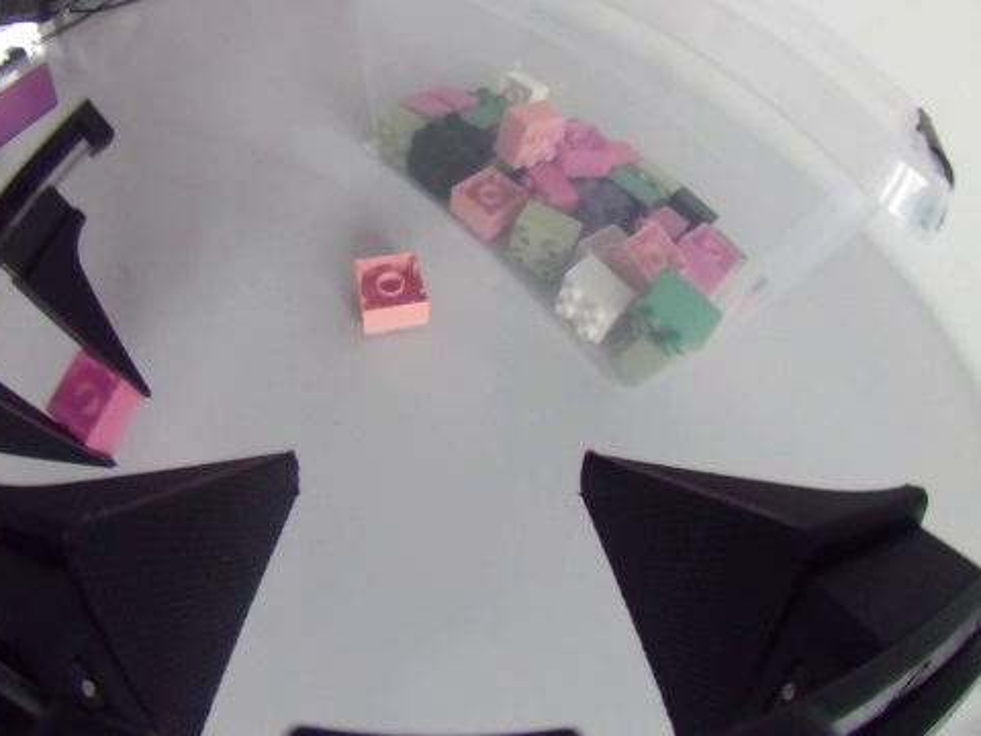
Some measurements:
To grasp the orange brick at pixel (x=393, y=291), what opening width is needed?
31 mm
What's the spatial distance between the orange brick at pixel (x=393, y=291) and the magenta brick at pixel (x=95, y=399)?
144 mm
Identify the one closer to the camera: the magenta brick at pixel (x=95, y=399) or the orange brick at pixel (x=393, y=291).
the magenta brick
